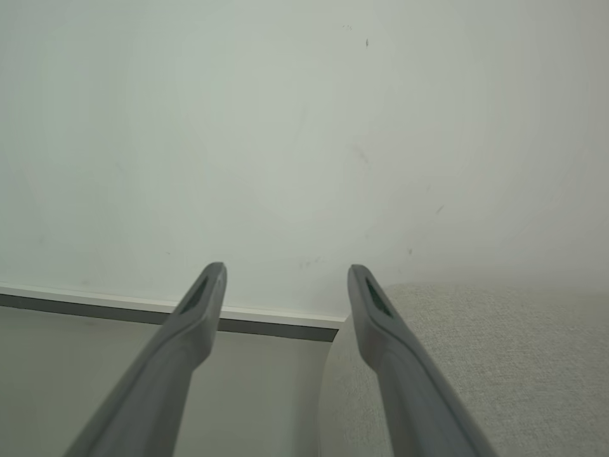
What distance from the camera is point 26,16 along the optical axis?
46.1 centimetres

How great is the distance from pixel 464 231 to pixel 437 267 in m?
0.089

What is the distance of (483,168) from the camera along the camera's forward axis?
549 millimetres

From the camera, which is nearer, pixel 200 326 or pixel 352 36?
pixel 200 326

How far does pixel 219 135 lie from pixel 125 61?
0.589 ft

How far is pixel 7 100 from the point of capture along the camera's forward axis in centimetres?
50.9

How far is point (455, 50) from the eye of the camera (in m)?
0.479

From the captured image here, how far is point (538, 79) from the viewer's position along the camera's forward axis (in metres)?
0.490

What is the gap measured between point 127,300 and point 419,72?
2.400 feet

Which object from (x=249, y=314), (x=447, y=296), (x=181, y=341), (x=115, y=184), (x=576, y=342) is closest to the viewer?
(x=181, y=341)

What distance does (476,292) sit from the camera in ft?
1.139

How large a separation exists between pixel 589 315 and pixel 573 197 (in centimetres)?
35.6

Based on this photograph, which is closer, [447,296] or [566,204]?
[447,296]

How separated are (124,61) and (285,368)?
0.636m

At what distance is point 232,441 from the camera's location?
1.609 ft

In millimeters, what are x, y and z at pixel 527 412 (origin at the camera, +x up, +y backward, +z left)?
(-132, -211, -160)

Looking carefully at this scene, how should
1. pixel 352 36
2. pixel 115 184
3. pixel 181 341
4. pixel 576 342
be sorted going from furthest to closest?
pixel 115 184, pixel 352 36, pixel 576 342, pixel 181 341

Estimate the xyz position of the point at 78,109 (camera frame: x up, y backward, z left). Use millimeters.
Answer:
(205, -517, 388)

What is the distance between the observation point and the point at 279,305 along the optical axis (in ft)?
2.243

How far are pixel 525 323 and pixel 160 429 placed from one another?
34.1 cm

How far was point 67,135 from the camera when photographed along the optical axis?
0.534m

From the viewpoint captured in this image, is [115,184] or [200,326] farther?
[115,184]

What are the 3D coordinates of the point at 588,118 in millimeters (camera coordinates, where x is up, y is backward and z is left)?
(179, -510, -459)
